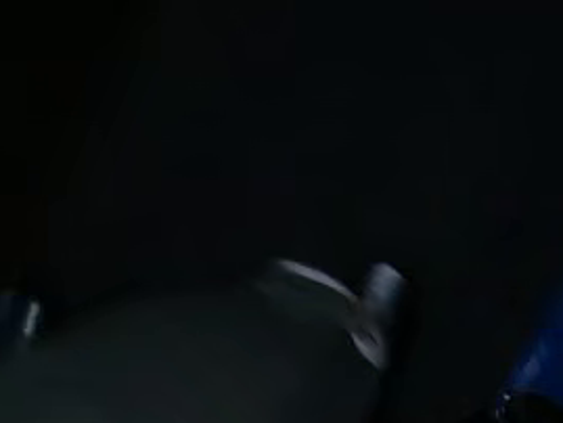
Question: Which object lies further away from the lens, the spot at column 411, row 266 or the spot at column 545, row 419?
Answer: The spot at column 411, row 266.

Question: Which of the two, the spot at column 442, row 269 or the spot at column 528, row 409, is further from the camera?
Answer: The spot at column 442, row 269.

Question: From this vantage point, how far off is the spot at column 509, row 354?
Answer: Approximately 641 millimeters.

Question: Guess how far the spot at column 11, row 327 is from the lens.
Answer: Approximately 685 millimeters.

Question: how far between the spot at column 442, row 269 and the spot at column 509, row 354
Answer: Approximately 86 millimeters.

